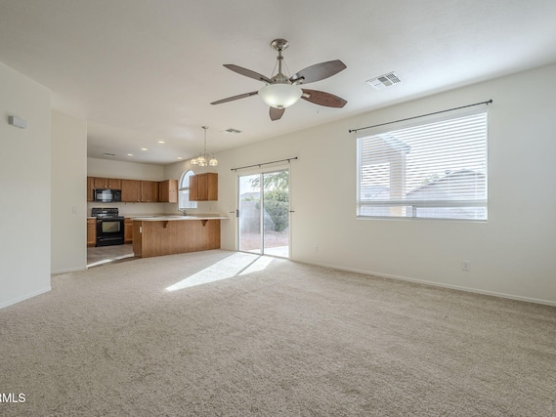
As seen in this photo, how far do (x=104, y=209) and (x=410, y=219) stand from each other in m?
8.67

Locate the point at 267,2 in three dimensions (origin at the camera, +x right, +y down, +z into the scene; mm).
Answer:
(-86, -1576, 2061)

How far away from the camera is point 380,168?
14.5ft

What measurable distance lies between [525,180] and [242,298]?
142 inches

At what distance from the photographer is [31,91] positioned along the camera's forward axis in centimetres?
320

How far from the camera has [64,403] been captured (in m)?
1.45

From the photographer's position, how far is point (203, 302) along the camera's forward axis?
3.11m

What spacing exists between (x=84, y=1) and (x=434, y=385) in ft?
11.9

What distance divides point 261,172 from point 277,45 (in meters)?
3.88

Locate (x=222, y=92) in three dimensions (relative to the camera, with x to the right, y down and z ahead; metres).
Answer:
(-0.75, -1.55, 3.57)

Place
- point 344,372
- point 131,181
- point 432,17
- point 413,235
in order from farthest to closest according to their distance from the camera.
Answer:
point 131,181
point 413,235
point 432,17
point 344,372

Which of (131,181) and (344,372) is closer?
(344,372)

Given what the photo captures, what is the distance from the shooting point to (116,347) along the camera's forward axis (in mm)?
2063

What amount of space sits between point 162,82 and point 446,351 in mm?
3986

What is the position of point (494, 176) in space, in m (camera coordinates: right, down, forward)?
(2.68, -0.40, 3.45)

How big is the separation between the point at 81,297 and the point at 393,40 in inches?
175

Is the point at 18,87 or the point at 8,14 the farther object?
the point at 18,87

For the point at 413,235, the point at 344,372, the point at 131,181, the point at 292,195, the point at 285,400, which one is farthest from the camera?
the point at 131,181

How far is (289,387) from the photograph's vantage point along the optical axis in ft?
5.44

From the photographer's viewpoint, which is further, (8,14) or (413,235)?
(413,235)

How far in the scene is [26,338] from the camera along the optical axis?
7.16ft

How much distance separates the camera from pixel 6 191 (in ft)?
9.49

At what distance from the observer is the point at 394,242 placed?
426cm
